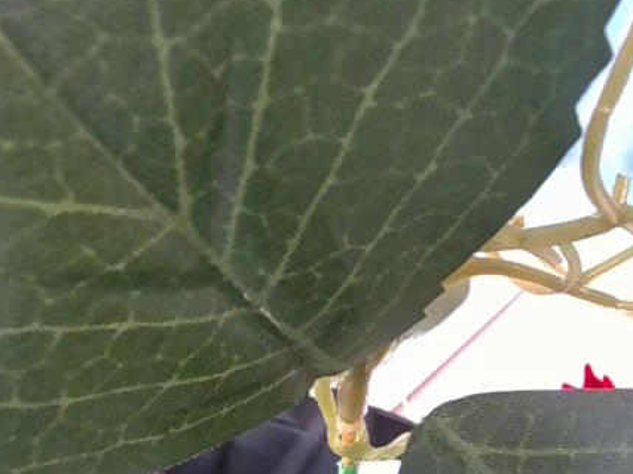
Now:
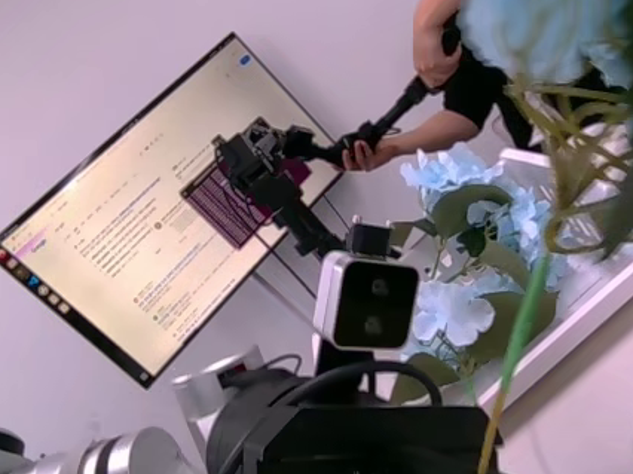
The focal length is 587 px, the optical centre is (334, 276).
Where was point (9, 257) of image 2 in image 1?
out of view
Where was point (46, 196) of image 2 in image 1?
out of view
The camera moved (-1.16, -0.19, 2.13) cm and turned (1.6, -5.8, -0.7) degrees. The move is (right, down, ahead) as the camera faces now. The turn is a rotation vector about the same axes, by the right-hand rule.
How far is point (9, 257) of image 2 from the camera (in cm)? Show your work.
In image 1: out of view, so can't triangulate
Depth ~ 175.2 cm
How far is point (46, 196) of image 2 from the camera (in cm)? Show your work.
In image 1: out of view, so can't triangulate
Depth ~ 181.7 cm
